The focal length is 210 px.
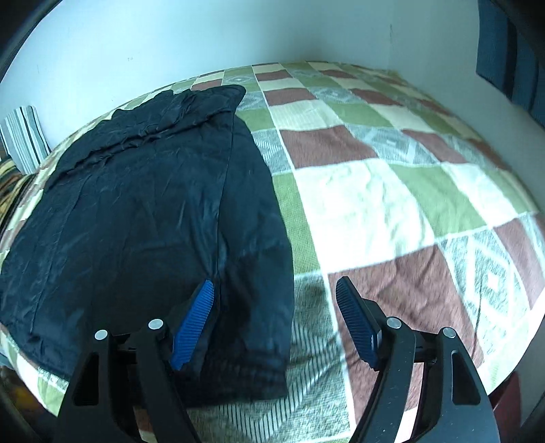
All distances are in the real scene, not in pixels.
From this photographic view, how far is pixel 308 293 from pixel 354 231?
0.061 m

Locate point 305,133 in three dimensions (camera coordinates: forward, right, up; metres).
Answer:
(0.261, 0.040, 0.128)

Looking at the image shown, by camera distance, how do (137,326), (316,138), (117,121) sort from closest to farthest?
1. (137,326)
2. (316,138)
3. (117,121)

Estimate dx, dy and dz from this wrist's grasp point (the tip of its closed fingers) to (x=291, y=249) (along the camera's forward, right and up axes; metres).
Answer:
(0.011, 0.009, 0.022)

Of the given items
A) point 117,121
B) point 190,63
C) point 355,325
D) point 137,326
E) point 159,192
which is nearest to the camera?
point 355,325

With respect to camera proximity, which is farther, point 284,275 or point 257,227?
point 257,227

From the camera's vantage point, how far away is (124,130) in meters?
0.278

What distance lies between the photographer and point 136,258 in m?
0.138

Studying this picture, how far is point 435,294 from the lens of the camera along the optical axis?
10.8cm

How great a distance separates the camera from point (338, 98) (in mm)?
353

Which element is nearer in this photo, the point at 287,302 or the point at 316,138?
the point at 287,302

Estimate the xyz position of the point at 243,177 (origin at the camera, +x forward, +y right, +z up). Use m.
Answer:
(0.179, -0.028, 0.045)

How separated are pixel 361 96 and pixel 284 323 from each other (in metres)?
0.471

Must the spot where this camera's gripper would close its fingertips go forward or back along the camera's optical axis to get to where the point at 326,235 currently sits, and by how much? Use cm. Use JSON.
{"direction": "forward", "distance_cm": 2.6}

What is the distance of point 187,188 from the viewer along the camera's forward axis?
169 mm

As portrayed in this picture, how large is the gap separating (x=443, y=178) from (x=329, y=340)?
231 mm

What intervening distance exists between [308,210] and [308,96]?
320mm

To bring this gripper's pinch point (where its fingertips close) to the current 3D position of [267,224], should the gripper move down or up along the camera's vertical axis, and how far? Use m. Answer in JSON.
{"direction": "up", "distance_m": 0.039}

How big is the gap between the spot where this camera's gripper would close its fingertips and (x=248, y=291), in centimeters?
2.1

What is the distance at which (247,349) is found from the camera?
3.76 inches

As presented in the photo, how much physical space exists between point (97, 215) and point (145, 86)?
2.689ft

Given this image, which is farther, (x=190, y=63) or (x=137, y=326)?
(x=190, y=63)

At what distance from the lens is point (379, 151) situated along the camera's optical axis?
22.2 centimetres

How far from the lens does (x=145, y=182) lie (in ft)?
0.593

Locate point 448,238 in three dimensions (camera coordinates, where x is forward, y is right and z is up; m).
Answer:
(0.133, 0.147, -0.008)

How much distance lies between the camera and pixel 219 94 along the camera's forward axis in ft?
0.981

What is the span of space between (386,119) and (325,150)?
0.181 meters
